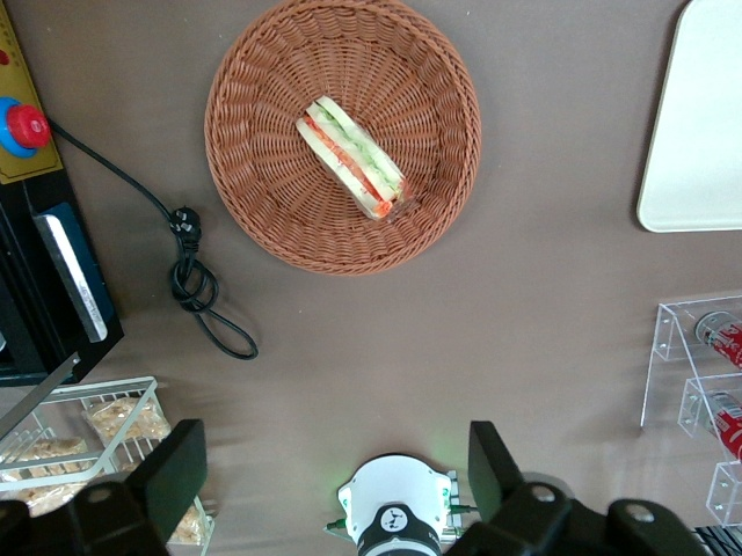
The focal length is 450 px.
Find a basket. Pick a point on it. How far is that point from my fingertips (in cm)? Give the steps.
Where the fingertips would meet: at (340, 428), depth ≈ 16.3 cm
Basket: at (256, 174), depth ≈ 52.8 cm
Forward = object depth - fingertip depth = 52.8 - 16.3 = 36.5 cm
Right of the fingertips ≈ -12.6 cm
Down from the fingertips ≈ -18.2 cm
Distance = √(forward² + right² + down²) = √(36.5² + (-12.6)² + (-18.2)²) = 42.7 cm
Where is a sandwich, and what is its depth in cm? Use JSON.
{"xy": [354, 159], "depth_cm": 44.7}
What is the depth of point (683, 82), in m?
0.503
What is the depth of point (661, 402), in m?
0.693
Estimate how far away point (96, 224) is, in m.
0.562
